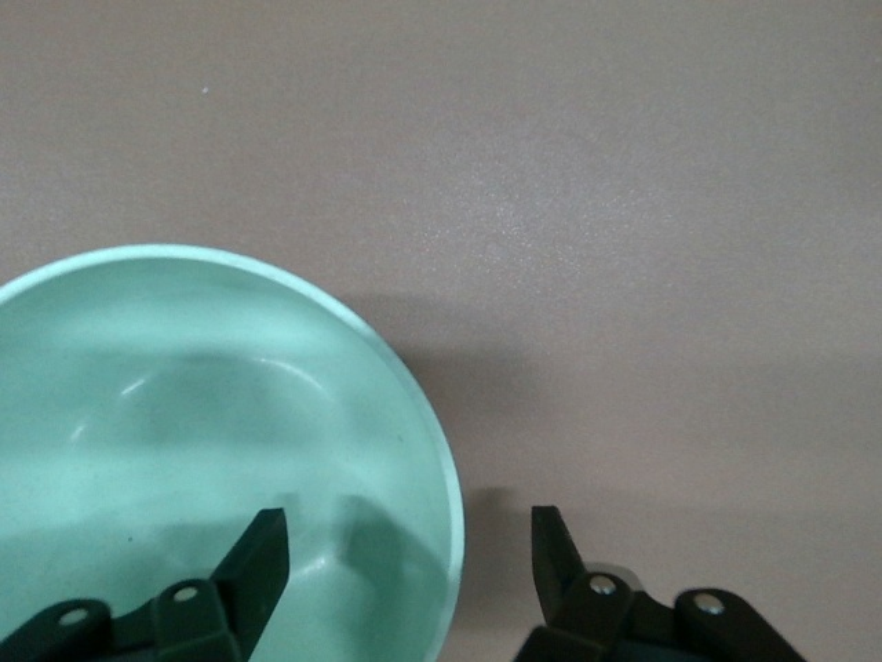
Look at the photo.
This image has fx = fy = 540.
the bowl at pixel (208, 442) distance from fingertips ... 65 mm
